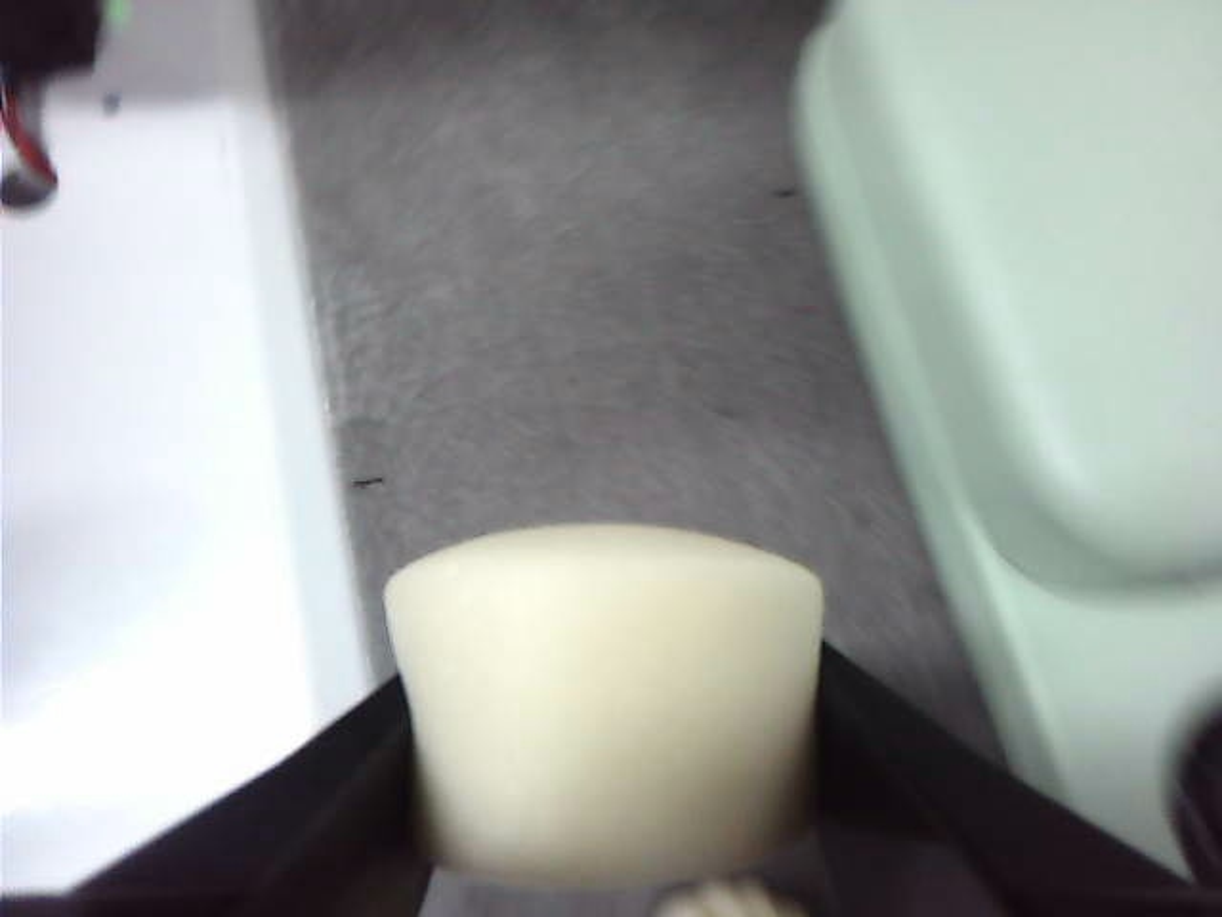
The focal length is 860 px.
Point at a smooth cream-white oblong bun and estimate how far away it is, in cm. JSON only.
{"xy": [608, 679], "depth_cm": 8.3}
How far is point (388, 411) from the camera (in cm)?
24.9
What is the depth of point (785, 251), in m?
0.261
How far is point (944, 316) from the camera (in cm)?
16.9
